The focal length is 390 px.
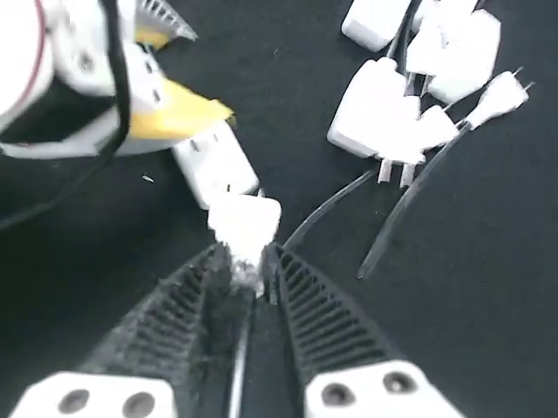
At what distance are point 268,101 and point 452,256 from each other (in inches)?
5.78

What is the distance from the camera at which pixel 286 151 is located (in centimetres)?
22.8

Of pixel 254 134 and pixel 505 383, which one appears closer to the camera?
pixel 254 134

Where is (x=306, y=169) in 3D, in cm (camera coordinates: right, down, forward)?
(1.9, -2.0, 22.9)

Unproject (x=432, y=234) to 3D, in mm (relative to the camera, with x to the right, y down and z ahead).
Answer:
(98, 19, 245)

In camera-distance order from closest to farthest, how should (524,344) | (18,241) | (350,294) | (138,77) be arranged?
1. (138,77)
2. (18,241)
3. (350,294)
4. (524,344)

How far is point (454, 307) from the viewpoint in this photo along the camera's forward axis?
24.3cm

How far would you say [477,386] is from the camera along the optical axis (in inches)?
9.49

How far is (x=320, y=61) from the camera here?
0.24 m

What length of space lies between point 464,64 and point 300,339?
0.700ft

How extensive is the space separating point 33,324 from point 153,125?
5.12 inches

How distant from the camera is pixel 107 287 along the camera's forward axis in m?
0.20

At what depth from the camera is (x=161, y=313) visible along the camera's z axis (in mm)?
93

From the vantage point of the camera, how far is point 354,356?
0.08 metres

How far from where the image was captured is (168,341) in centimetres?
8.7

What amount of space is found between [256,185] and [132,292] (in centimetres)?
8.5

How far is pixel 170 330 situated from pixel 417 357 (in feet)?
0.62

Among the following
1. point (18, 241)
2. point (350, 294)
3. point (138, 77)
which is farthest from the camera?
point (350, 294)

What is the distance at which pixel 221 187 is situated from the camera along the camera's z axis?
19.5 centimetres

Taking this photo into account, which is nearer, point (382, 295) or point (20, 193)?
point (20, 193)

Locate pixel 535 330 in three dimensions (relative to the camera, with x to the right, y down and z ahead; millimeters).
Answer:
(168, 82, 254)

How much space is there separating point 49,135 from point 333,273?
0.532 feet
